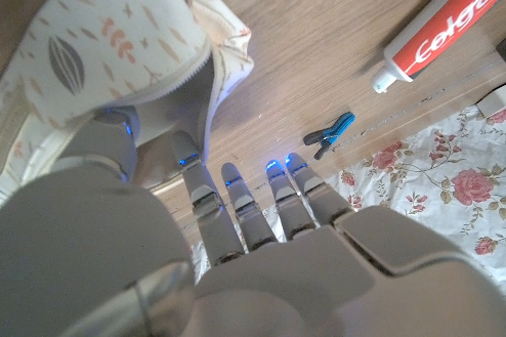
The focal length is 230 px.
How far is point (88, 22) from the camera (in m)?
0.091
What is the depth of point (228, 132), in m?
0.234
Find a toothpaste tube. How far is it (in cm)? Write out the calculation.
Location: (446, 18)
Endpoints: (412, 20), (441, 52)
Size in the image = √((441 − 412)² + (52 − 20)²) = 43 px
Physical size ≈ 3.3 cm
Depth = focal length × physical size / size in the image = 230 × 3.3 / 43 = 17.7 cm
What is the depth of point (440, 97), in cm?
43.4
